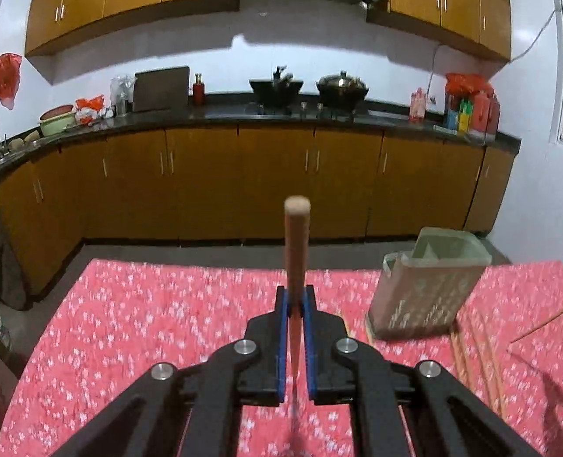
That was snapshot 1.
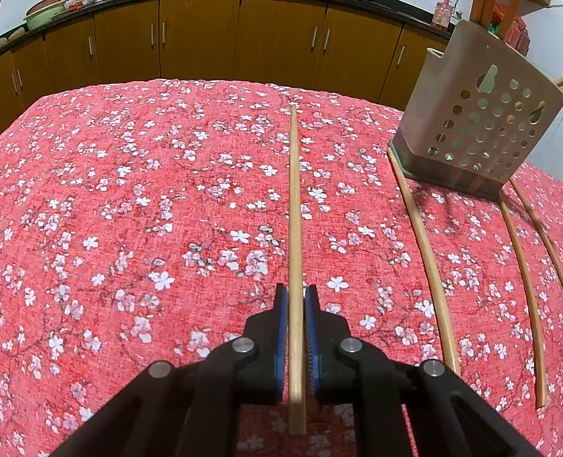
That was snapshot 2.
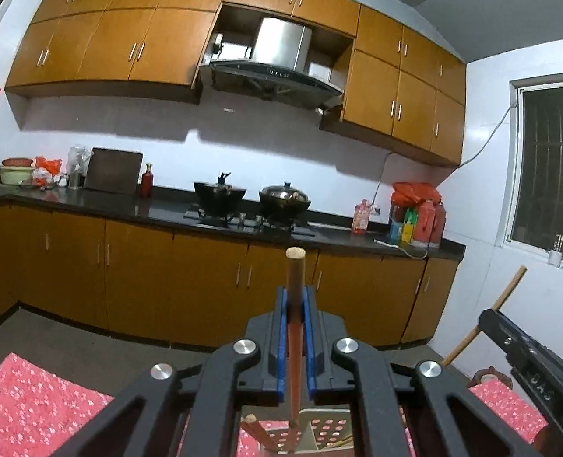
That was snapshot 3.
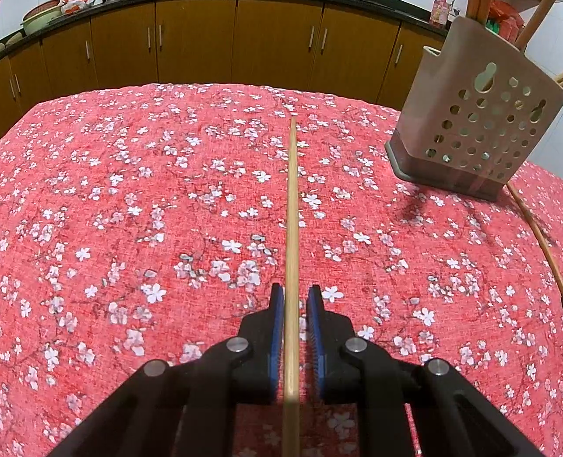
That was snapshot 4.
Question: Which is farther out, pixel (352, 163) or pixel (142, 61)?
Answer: Pixel (142, 61) lies farther out.

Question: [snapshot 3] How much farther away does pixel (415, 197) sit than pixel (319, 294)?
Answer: Roughly 40.6 centimetres farther from the camera.

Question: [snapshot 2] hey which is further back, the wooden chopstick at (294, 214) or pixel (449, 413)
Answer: The wooden chopstick at (294, 214), I'd say.

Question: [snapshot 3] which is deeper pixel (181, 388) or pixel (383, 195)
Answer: Pixel (383, 195).

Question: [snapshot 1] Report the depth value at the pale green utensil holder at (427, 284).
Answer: It's 27.2 centimetres away.

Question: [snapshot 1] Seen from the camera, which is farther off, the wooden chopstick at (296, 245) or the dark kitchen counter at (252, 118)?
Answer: The more distant is the dark kitchen counter.

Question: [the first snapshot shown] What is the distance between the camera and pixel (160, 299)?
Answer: That's 38.0 centimetres.

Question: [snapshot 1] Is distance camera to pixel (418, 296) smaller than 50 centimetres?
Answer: Yes.

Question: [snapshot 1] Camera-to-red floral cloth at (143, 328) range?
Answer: 32.7 centimetres or so.

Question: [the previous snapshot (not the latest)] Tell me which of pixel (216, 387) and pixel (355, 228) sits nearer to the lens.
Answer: Pixel (216, 387), it seems.

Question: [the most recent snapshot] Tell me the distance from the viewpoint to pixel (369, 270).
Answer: 14.7 centimetres.

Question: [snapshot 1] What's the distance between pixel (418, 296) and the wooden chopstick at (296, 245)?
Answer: Best guess: 26.2 centimetres.

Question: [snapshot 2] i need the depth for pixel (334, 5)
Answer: 86.8 centimetres or so.

